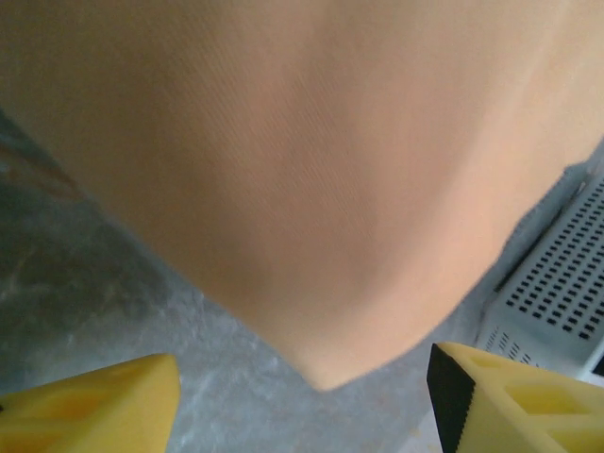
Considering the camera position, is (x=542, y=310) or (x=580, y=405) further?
(x=542, y=310)

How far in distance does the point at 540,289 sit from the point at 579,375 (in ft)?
0.326

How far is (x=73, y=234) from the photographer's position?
81 mm

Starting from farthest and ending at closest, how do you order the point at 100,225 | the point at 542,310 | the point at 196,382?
the point at 542,310 → the point at 196,382 → the point at 100,225

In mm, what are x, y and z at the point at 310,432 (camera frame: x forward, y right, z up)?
(235, 8, -131)

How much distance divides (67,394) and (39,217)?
0.035m

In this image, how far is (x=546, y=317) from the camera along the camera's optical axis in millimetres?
374

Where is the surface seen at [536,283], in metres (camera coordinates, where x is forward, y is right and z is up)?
(0.407, 0.264, -0.062)

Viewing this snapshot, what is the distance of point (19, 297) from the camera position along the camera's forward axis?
0.259ft

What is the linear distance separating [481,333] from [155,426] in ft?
1.540

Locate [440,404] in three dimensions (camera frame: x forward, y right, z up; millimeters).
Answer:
(82, 32, -40)

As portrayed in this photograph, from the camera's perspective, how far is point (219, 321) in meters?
0.126

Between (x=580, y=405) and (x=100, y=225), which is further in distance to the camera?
(x=100, y=225)

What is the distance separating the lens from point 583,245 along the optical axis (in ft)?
1.369

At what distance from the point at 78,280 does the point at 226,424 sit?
0.348 ft

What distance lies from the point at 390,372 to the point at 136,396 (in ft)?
0.846

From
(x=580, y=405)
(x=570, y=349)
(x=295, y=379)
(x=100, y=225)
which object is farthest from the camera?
(x=570, y=349)

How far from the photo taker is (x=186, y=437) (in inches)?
5.70

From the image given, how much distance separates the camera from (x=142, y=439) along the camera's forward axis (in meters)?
0.074

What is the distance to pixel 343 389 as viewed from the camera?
240mm

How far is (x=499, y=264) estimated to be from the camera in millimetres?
380

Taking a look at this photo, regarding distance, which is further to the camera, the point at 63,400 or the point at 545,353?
the point at 545,353

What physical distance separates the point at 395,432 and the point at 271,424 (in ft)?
0.962
